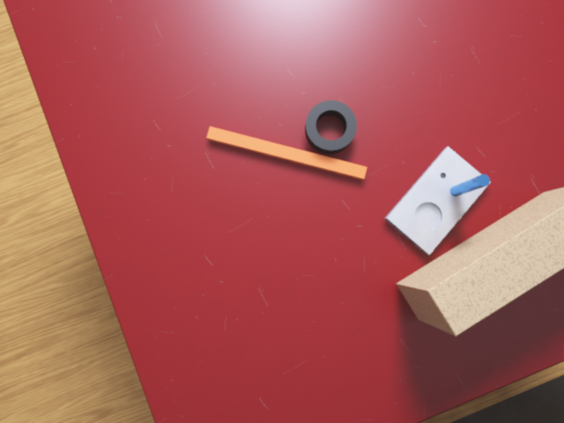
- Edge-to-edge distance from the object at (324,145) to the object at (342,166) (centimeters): 0.4
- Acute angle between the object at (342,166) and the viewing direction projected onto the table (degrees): 76
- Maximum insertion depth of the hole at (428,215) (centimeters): 0.5
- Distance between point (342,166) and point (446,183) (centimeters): 10.9
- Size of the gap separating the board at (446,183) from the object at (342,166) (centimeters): 4.4
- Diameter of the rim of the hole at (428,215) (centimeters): 2.9
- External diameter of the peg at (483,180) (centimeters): 1.1
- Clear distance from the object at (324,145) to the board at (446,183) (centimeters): 7.9
